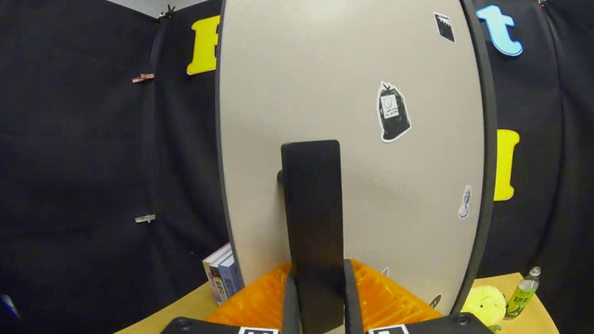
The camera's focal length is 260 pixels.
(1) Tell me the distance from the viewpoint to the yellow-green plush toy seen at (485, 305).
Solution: 0.474 m.
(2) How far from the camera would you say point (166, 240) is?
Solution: 1.005 m.
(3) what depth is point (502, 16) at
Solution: 0.603 m.
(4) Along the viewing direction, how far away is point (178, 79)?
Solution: 0.963 m.
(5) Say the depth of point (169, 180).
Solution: 0.999 m.
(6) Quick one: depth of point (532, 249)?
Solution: 0.725 m.
